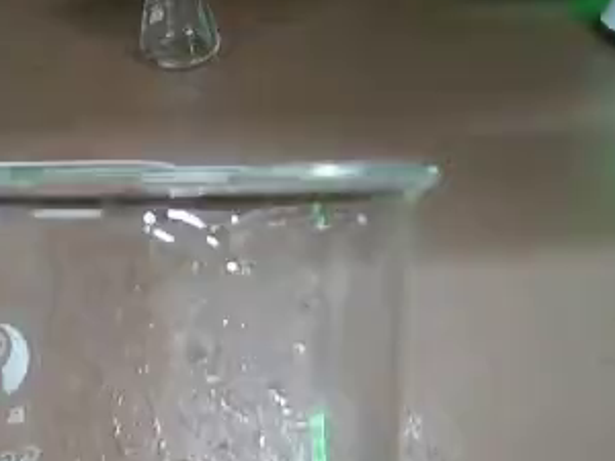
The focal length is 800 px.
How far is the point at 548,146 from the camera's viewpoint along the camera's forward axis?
0.732 meters

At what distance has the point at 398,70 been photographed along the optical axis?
0.858 meters

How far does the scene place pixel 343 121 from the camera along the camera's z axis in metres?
0.751

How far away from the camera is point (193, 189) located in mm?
173

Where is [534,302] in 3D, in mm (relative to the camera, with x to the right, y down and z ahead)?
(145, 48, 544)

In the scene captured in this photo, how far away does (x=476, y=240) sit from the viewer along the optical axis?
0.601 metres

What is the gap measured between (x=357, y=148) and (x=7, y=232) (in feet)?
1.845

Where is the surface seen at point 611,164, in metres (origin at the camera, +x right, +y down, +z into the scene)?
(0.247, -0.051, 0.713)

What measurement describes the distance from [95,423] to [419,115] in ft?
2.062

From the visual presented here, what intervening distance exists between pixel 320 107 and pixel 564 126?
0.712 feet

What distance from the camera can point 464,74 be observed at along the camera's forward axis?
0.859 m

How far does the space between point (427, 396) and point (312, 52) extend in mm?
520

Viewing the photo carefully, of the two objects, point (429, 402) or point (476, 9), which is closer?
point (429, 402)

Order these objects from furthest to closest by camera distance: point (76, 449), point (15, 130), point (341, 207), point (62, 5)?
point (62, 5), point (15, 130), point (341, 207), point (76, 449)

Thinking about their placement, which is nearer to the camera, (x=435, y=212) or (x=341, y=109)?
(x=435, y=212)

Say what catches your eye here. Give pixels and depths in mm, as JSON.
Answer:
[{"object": "flask", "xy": [175, 11], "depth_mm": 834}]

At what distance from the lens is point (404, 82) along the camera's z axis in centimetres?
83.3

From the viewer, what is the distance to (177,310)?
7.42 inches
